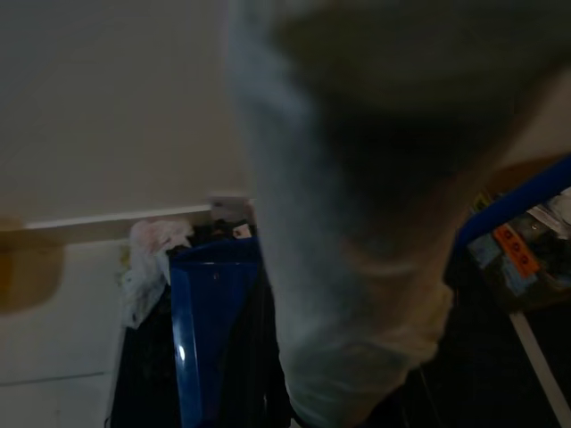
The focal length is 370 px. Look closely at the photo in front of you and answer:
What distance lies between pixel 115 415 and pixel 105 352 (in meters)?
0.116

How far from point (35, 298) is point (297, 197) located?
91.6 centimetres

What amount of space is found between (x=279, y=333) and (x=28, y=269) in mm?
942

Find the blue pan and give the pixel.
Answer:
(211, 330)

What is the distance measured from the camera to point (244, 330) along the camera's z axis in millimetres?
69

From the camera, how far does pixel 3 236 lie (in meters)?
0.777

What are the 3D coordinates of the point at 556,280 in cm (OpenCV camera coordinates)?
(46.8, 12.1, 63.6)

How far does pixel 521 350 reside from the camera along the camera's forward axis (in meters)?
0.673

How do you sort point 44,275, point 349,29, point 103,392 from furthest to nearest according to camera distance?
point 44,275 > point 103,392 > point 349,29

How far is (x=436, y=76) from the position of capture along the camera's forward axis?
42mm

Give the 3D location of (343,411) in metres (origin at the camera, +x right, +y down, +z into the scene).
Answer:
(0.010, 0.035, 0.063)

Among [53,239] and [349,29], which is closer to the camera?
[349,29]

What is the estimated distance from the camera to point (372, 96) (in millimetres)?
43

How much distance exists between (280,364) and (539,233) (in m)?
0.774

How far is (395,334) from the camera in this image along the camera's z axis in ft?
0.189

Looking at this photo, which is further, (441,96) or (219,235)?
(219,235)

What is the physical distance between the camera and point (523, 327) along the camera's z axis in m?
0.693

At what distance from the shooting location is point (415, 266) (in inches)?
2.11
